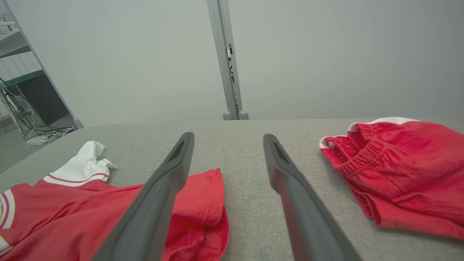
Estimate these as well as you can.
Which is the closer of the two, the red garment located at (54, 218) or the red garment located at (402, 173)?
The red garment located at (402, 173)
